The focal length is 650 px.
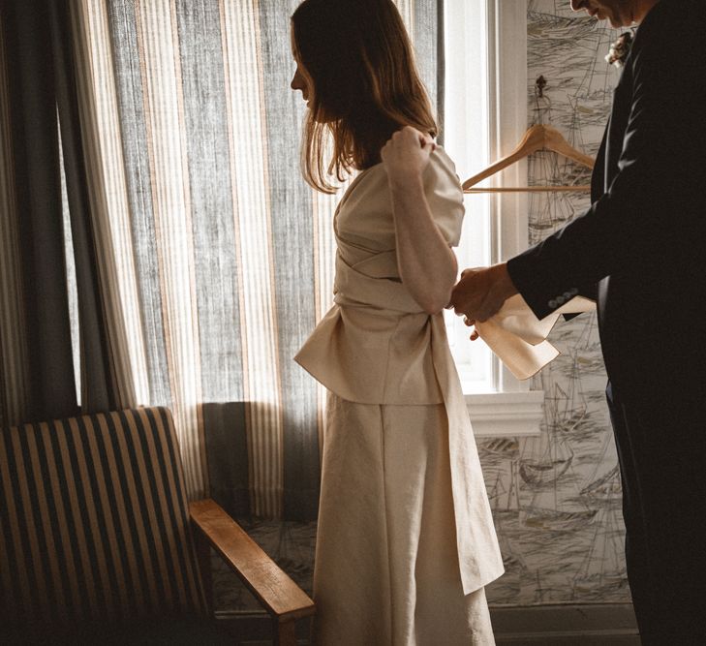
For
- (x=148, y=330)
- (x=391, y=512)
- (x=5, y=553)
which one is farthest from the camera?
(x=148, y=330)

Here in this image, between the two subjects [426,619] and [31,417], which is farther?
[31,417]

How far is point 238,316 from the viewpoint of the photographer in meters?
1.75

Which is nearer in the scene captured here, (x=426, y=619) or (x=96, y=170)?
(x=426, y=619)

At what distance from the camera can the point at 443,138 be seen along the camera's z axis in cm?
177

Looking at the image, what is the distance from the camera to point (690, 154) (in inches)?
38.2

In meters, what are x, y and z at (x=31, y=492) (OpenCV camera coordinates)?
(-0.74, 0.39, 1.48)

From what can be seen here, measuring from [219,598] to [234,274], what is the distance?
993mm

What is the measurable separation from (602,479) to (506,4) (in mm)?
1373

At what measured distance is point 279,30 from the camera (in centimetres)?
163

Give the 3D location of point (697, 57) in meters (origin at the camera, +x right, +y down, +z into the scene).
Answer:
(0.51, -0.40, 0.96)

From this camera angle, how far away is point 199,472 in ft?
5.88

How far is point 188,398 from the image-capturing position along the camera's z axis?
1768 mm

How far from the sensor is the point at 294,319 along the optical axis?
1.75 meters

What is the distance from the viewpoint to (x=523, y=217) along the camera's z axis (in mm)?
1798

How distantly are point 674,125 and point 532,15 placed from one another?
3.04 feet

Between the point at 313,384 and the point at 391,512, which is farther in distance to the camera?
the point at 313,384

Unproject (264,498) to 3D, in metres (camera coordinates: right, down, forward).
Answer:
(-0.25, 0.49, 1.81)

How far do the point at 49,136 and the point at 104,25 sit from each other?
314mm

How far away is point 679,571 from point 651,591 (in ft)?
0.35

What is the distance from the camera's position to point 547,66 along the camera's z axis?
175 centimetres

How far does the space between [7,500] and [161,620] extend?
0.44m

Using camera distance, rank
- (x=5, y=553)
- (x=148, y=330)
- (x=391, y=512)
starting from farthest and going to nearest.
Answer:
(x=148, y=330) > (x=5, y=553) > (x=391, y=512)
